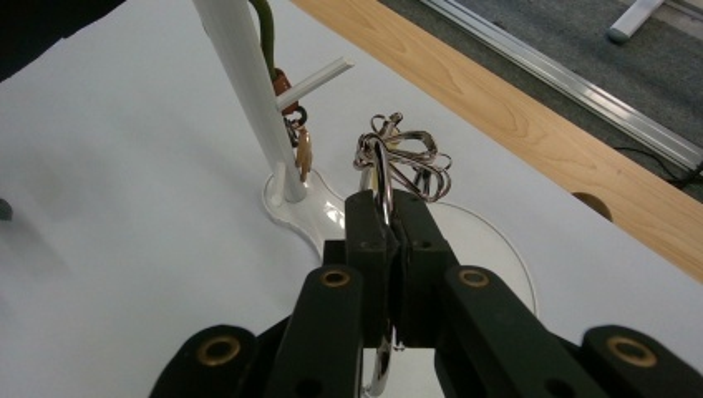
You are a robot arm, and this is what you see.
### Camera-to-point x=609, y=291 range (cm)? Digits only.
30

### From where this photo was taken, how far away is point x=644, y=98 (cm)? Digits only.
114

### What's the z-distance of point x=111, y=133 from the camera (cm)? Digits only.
36

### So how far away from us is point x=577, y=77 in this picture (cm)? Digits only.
117

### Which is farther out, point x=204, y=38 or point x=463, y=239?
point x=204, y=38

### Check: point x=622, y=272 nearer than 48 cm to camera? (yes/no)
yes

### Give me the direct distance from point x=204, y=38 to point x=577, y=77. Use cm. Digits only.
121

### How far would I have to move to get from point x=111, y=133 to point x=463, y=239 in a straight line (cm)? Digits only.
36

